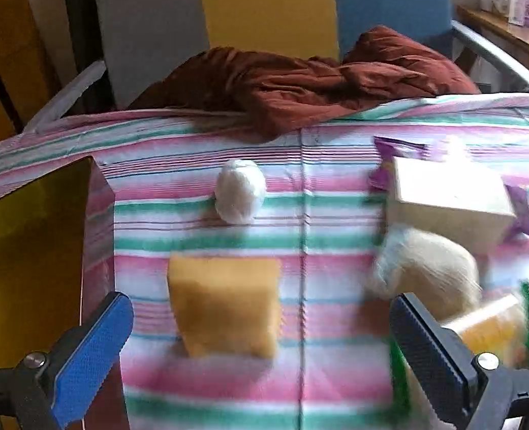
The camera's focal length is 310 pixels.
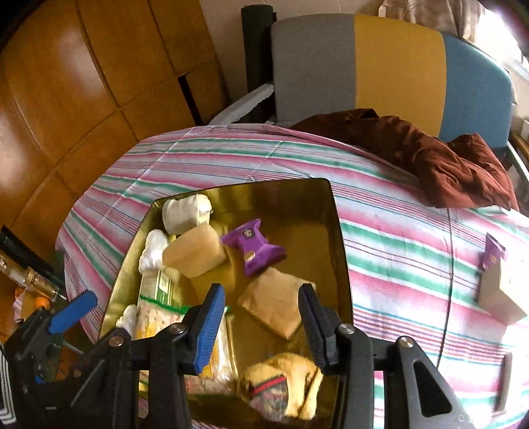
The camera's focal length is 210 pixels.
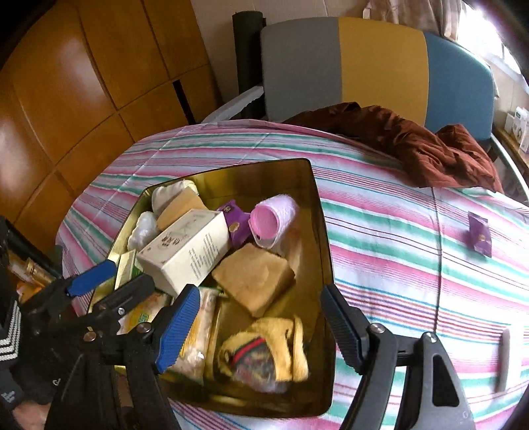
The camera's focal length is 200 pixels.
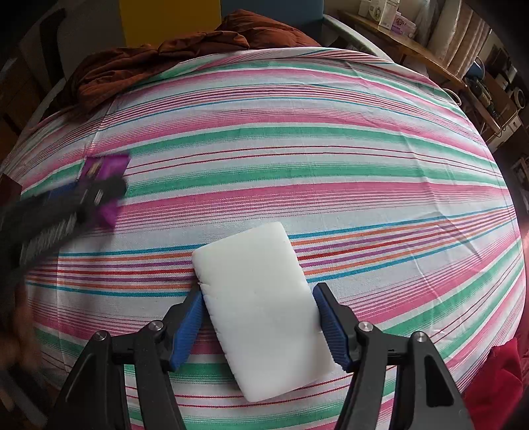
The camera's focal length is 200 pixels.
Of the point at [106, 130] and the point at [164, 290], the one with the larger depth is the point at [106, 130].
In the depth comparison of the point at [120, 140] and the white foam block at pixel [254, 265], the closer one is the white foam block at pixel [254, 265].
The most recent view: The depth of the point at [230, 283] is 107 mm.
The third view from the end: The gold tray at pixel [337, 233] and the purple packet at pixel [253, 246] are 97 mm apart.
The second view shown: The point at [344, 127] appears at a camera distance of 480 mm.
